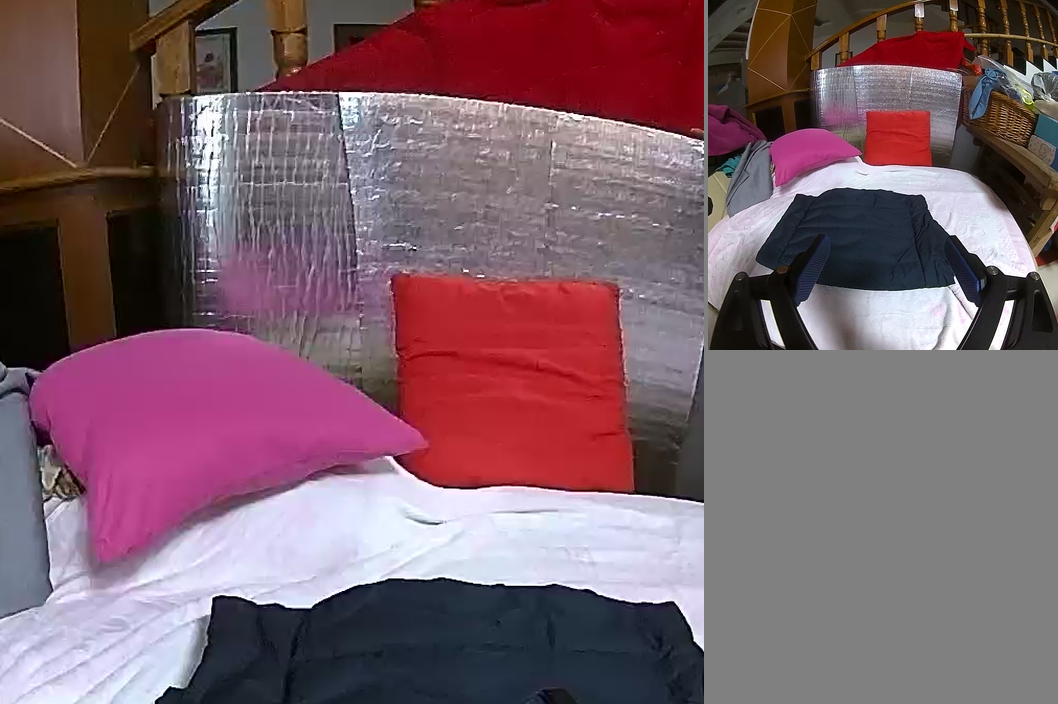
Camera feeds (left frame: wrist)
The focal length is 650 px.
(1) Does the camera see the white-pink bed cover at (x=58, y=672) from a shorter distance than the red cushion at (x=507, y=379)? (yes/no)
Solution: yes
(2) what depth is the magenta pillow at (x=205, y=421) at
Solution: The depth is 68 centimetres.
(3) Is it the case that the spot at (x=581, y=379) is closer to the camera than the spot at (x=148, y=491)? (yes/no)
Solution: no
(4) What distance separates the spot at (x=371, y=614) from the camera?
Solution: 51 centimetres or so.
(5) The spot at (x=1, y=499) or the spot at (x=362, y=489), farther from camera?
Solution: The spot at (x=362, y=489), it's more distant.
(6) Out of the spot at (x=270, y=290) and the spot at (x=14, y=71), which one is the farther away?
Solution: The spot at (x=270, y=290) lies farther out.
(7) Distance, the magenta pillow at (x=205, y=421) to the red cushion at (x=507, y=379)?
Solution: Around 56 centimetres, point to point.
